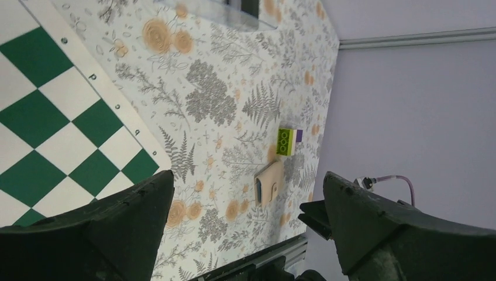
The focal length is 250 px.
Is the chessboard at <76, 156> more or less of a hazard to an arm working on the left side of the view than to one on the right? More.
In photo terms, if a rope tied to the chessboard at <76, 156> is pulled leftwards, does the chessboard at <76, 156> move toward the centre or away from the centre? Away from the centre.
